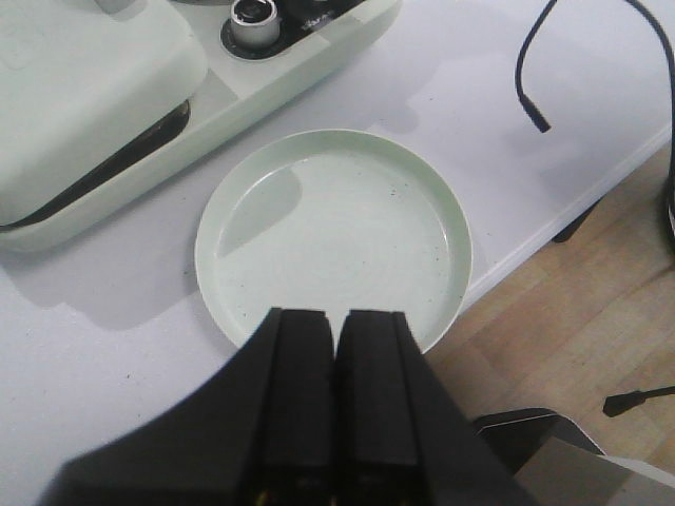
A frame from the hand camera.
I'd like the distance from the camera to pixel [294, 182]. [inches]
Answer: Roughly 15.2 inches from the viewpoint.
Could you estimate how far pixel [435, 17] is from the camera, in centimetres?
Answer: It's about 47.2 centimetres away.
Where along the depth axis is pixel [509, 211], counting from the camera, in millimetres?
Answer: That's 383 millimetres.
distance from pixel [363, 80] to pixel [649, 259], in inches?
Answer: Close to 42.4 inches.
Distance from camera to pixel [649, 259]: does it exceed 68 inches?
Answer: Nope.
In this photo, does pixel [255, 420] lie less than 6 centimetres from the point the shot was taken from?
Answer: Nope.
